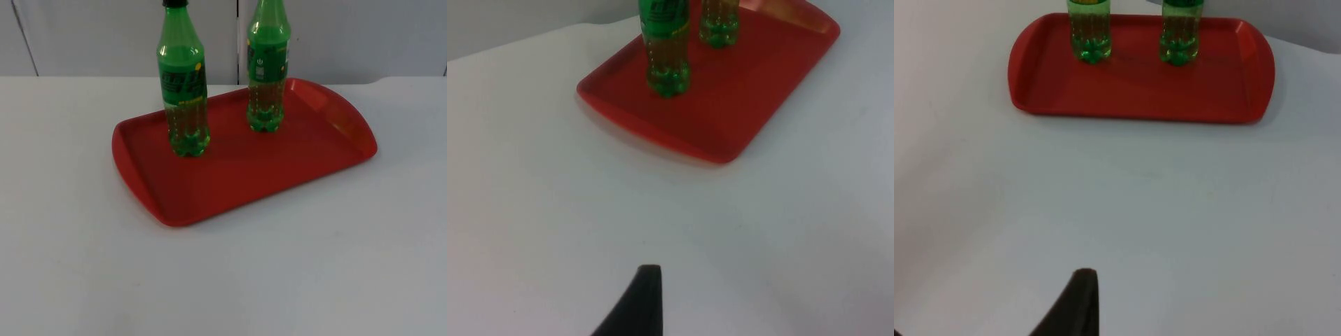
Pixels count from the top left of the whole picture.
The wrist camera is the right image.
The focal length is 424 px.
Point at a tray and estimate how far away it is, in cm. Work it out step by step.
Position in the image: (1137, 91)
Edge pixels: (1009, 62), (1274, 73)
Apparent size = sqrt((1274 - 1009)^2 + (73 - 62)^2) = 265 px
Actual size: about 38.5 cm
Depth = focal length * actual size / apparent size = 424 * 38.5 / 265 = 61.6 cm
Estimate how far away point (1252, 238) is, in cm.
45.9
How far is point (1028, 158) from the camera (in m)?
0.544
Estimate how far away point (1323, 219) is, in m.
0.473
